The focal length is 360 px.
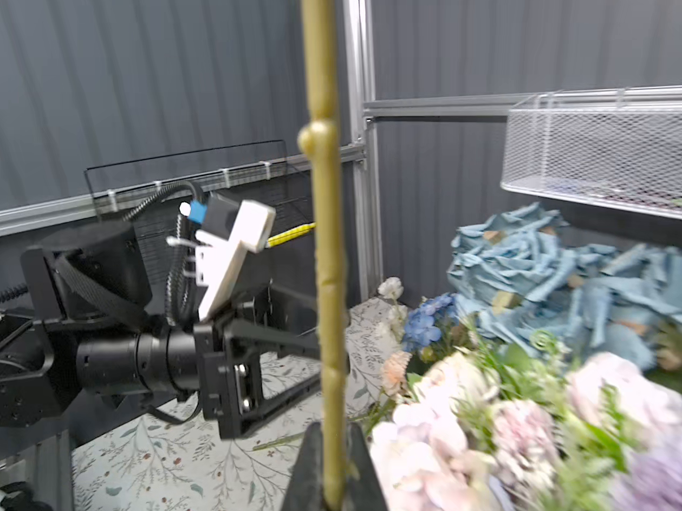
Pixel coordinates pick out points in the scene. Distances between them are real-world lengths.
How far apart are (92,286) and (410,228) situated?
0.72 meters

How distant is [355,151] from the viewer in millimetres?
882

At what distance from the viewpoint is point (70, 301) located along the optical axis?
238 millimetres

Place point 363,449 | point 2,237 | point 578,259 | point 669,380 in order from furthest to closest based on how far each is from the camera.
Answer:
point 2,237 > point 578,259 > point 669,380 > point 363,449

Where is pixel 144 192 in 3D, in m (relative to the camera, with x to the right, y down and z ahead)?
(-0.347, -0.105, 0.635)

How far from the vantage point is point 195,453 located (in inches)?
23.89

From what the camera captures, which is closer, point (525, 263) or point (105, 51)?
point (525, 263)

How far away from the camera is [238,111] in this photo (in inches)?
27.70

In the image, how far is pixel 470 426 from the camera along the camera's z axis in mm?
210

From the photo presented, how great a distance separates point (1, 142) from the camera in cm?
51.2

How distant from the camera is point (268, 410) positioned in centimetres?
23.1

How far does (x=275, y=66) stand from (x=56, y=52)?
35.8 centimetres

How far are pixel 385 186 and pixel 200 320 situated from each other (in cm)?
70.7

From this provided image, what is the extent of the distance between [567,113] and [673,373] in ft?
1.24

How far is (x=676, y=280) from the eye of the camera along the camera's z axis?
9.04 inches

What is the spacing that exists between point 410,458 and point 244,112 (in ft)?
2.20

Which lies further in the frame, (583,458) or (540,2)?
(540,2)

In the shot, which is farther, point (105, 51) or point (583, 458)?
point (105, 51)

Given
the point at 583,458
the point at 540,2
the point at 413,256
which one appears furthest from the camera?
the point at 413,256

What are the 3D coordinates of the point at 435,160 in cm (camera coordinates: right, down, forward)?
(19.7, -18.7, 75.5)

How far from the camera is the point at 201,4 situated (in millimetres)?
613

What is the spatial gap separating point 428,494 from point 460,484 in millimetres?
17

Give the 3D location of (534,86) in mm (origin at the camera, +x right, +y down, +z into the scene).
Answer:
(296, -243, 548)
